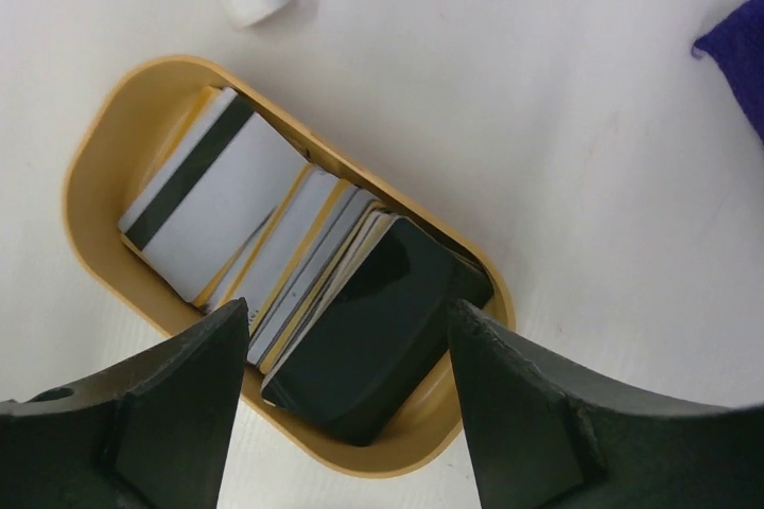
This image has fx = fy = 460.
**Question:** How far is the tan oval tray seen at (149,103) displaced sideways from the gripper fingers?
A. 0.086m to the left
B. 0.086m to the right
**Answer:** A

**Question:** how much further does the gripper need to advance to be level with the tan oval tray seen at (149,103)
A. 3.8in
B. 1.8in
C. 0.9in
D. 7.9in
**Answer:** A

